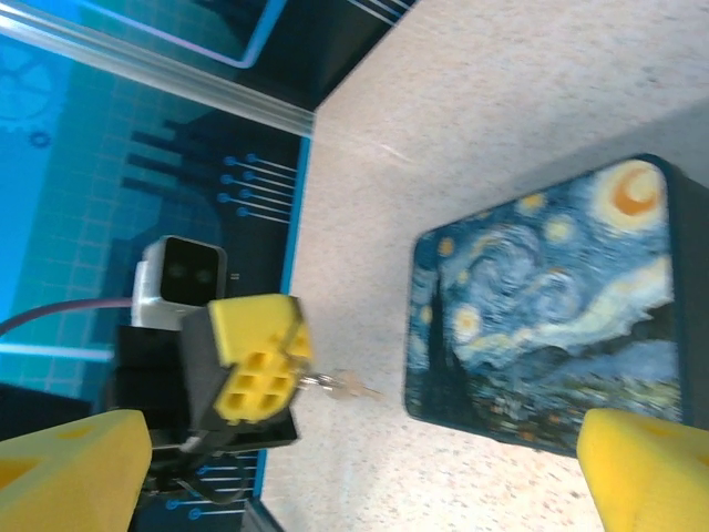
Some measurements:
The spot at [665, 385] is at a depth of 6.2 inches.
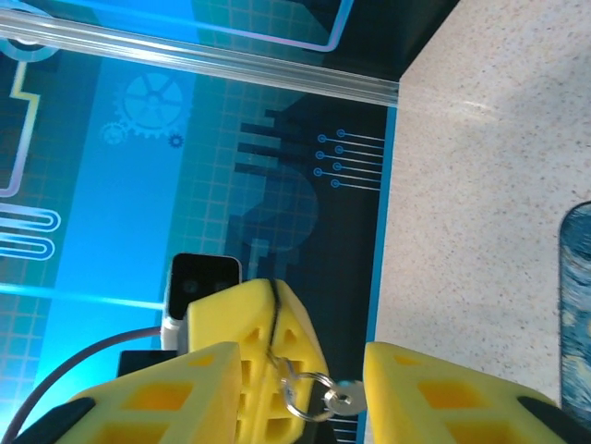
The spot at [395, 323] is at a depth of 22.3 inches.
